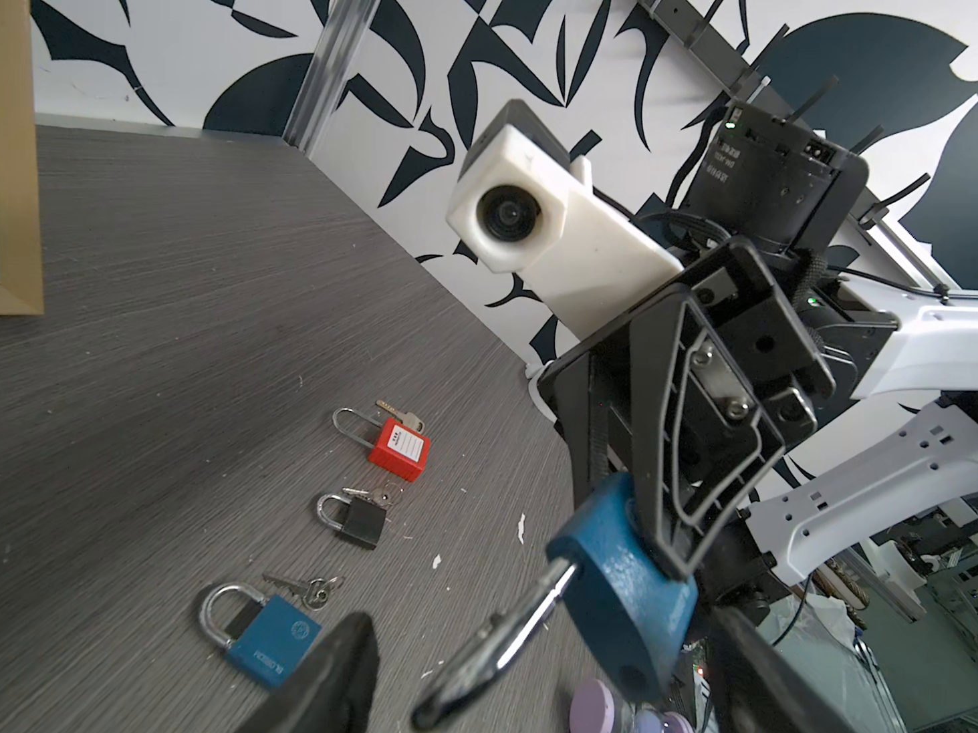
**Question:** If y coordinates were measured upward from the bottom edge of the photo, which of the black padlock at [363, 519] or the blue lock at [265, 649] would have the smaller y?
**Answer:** the blue lock

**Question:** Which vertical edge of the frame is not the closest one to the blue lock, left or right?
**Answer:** right

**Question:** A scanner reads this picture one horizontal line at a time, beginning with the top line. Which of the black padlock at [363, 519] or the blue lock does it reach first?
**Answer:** the black padlock

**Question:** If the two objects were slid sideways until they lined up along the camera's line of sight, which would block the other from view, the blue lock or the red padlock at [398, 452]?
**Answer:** the blue lock

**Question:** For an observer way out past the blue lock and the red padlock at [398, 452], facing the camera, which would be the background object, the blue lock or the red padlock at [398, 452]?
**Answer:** the blue lock

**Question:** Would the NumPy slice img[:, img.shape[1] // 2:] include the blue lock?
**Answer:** no

